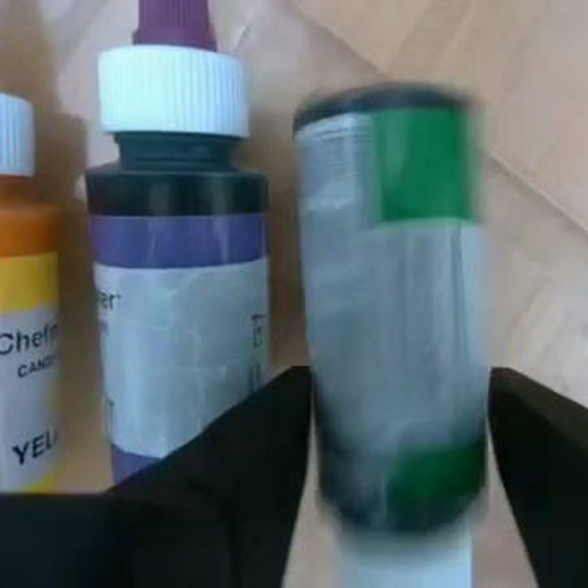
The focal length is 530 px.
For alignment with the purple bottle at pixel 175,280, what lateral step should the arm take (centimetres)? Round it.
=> 4 centimetres to the left.
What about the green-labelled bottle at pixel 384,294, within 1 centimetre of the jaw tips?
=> Nope.
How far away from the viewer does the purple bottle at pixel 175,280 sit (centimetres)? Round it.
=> 9 centimetres.
